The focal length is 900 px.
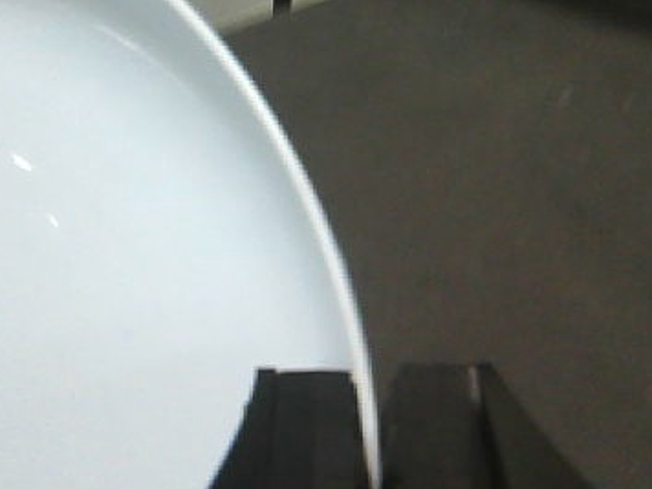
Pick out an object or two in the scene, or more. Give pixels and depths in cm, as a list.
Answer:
- pale bluish-white plate (21,303): 17.0 cm

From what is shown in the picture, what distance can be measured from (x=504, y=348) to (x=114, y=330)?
0.45 metres

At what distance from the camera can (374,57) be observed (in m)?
0.90

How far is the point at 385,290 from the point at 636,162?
0.27 meters

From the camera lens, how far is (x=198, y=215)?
0.16 meters

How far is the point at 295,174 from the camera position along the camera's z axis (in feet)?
0.47

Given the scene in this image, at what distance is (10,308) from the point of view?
0.17 m

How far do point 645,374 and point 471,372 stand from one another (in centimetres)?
48.7

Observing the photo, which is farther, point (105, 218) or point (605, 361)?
point (605, 361)

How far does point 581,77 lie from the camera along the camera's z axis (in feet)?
2.83

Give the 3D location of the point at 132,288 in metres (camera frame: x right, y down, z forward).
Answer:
(-0.034, 0.008, 0.165)

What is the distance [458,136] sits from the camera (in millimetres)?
782

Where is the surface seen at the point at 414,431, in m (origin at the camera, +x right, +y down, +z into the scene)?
(0.010, 0.021, 0.104)

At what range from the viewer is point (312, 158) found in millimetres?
755

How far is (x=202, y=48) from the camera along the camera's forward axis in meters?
0.15

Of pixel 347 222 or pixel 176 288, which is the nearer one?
pixel 176 288

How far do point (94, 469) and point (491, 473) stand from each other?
3.68 inches

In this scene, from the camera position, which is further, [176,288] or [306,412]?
[176,288]
